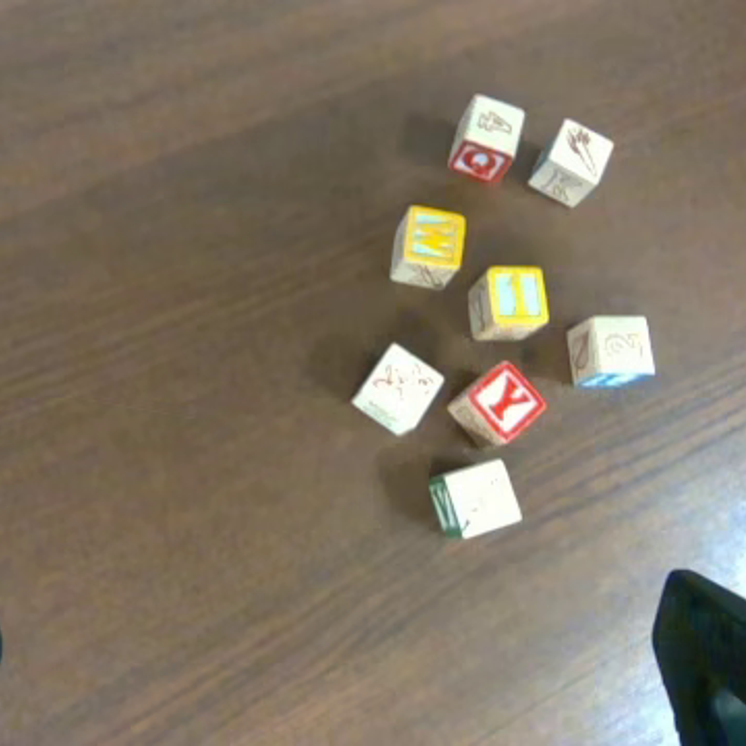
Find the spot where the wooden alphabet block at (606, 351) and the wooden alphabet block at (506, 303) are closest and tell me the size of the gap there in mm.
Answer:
24
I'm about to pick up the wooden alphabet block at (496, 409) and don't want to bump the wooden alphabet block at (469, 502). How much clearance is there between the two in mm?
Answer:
10
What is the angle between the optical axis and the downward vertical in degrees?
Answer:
18
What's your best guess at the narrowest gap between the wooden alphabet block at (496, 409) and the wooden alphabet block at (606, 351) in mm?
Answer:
36
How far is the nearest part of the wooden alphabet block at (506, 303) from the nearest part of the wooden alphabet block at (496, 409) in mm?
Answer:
20
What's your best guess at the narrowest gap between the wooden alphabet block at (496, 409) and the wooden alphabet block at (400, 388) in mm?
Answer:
11
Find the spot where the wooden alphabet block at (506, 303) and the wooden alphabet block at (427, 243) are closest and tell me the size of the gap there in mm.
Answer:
13
